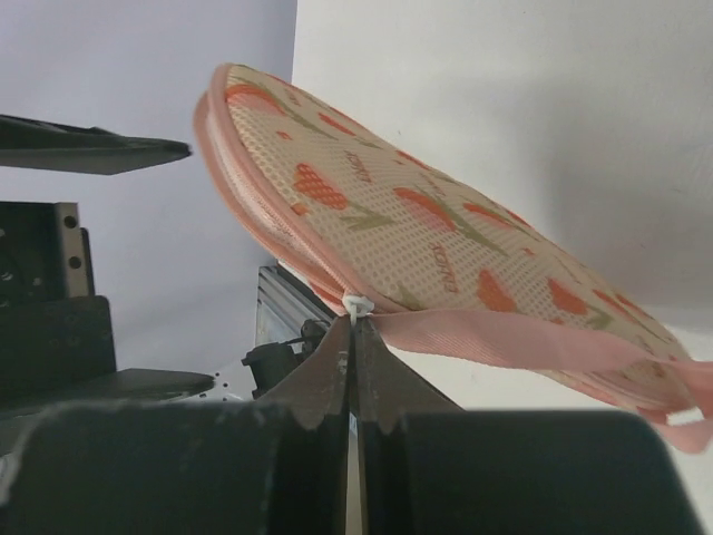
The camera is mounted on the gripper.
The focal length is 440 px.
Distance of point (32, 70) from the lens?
57.8 cm.
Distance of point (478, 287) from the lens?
16.1 cm.
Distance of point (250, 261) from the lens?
87.3 cm.
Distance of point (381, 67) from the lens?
52.6 cm.
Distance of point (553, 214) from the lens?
36.7 cm.
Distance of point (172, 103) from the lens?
68.7 cm.
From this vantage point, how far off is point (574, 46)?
33.7 cm.
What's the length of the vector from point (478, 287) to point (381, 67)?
44.5 cm.
